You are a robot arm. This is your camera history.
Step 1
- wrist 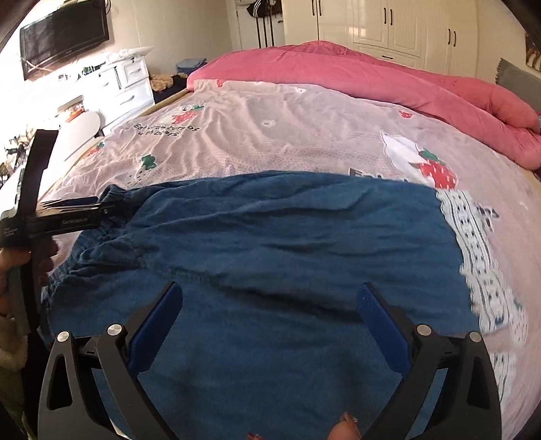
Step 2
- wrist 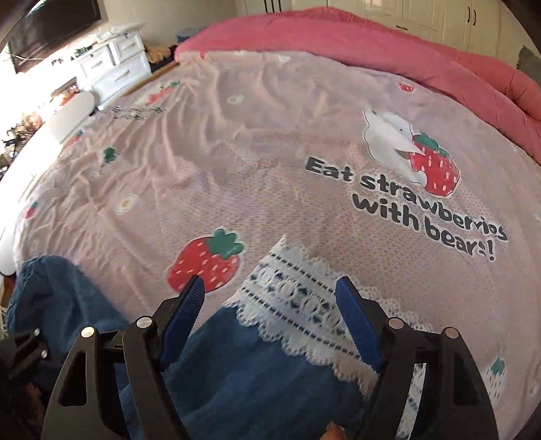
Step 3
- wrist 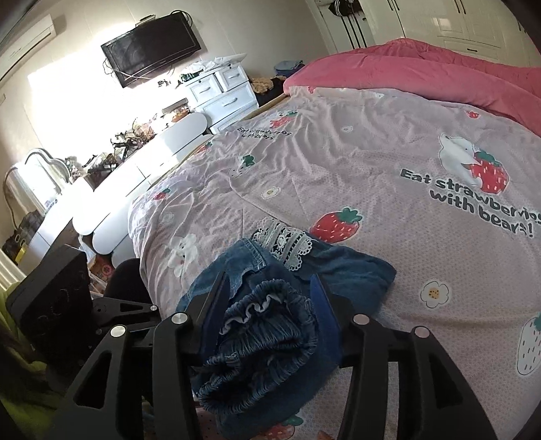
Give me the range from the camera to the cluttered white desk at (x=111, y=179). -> 108.0 cm
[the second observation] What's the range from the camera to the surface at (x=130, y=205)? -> 22.9 cm
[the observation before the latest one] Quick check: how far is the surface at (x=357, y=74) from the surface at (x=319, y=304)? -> 44.2 cm
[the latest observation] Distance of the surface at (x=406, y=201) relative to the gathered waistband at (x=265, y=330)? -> 24.1 cm
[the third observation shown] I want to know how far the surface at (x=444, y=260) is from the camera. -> 17.2 cm
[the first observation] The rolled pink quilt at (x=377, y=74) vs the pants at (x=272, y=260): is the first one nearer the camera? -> Nope
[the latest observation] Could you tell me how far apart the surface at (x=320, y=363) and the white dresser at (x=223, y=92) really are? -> 178.3 cm
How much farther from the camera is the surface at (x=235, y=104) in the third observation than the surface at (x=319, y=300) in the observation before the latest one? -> 140.9 cm
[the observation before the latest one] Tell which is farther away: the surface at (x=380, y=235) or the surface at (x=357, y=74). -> The surface at (x=357, y=74)
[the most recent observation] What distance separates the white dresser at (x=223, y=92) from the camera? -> 146.1 cm
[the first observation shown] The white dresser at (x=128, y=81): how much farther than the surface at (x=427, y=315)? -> 90.0 cm
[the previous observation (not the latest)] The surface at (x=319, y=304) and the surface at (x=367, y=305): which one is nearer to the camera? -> The surface at (x=367, y=305)
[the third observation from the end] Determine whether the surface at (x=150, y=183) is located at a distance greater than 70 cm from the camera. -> Nope
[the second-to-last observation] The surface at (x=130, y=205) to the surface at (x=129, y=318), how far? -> 14.3 cm
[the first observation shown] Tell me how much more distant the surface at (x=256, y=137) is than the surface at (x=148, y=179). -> 5.9 cm
